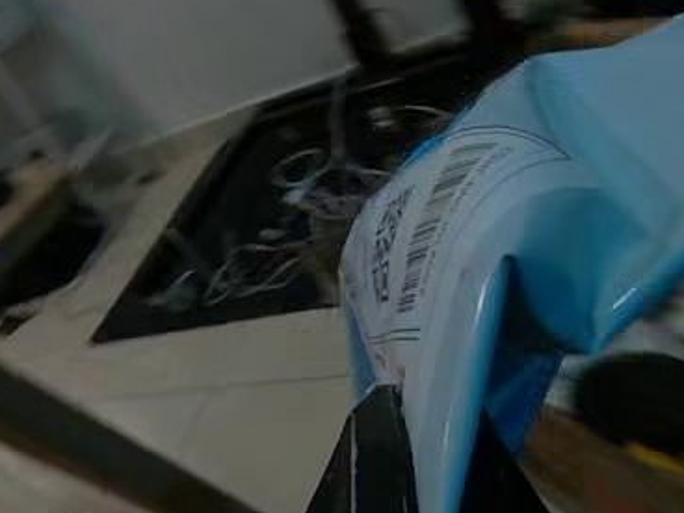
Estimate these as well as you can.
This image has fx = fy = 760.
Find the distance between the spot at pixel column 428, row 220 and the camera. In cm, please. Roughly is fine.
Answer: roughly 12 centimetres
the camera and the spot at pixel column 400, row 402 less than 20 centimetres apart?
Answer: yes
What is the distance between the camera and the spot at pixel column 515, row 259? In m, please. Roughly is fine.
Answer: roughly 0.08 metres
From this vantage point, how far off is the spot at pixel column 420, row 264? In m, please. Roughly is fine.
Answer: roughly 0.11 metres
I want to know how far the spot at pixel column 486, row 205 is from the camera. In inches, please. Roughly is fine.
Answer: roughly 4 inches
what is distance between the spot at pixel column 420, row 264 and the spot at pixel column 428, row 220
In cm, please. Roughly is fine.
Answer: roughly 1 centimetre
